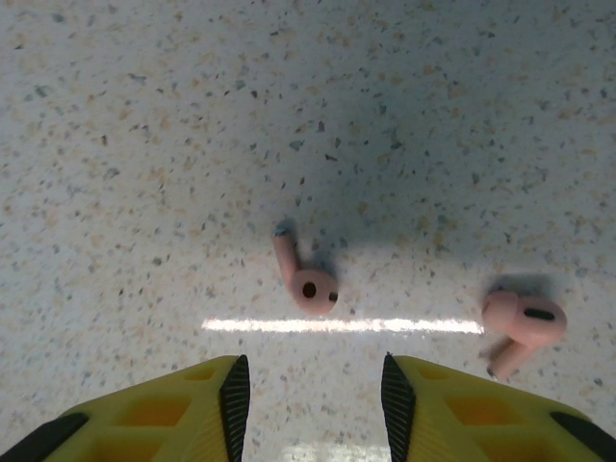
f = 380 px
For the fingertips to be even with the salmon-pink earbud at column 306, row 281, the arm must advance 43 mm.
